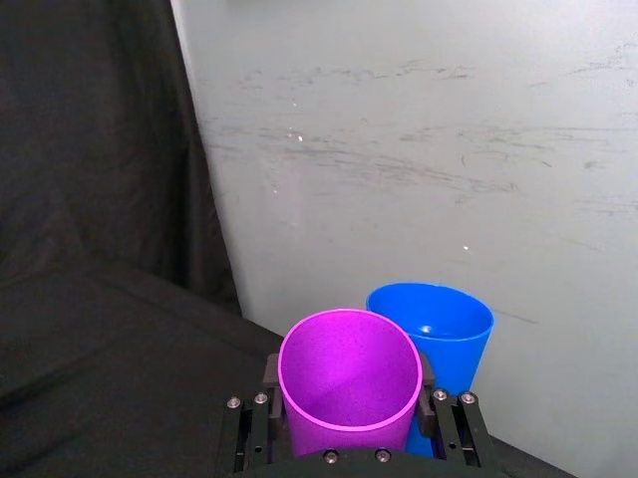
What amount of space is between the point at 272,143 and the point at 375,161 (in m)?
0.240

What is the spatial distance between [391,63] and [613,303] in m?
0.422

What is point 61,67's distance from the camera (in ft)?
2.167

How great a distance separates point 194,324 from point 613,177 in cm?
52.5

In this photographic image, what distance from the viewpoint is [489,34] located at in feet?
1.505

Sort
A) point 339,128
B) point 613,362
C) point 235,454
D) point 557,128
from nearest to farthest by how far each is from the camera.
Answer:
point 235,454
point 557,128
point 613,362
point 339,128

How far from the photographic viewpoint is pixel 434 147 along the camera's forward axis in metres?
0.553

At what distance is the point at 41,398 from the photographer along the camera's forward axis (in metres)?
0.404

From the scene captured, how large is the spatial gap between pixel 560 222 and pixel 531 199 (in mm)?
43

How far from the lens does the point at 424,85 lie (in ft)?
1.745

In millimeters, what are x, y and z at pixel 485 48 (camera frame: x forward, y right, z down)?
(466, 201, -229)

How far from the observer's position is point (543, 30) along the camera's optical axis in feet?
1.390

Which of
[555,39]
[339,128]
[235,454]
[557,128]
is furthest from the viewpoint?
[339,128]

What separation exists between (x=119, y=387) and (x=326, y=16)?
1.883 feet

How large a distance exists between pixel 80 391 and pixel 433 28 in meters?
0.593

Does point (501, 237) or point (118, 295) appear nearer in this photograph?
point (501, 237)

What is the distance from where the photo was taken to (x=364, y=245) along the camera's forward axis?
70.5 centimetres

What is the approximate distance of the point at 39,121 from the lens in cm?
65.6

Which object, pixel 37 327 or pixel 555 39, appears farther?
pixel 37 327

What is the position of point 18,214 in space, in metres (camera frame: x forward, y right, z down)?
(0.666, -0.514, -0.043)

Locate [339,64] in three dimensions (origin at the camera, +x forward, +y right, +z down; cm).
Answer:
(60.8, 3.3, -27.3)

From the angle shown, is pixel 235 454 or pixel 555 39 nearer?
pixel 235 454

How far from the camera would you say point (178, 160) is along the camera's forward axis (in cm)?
86.1
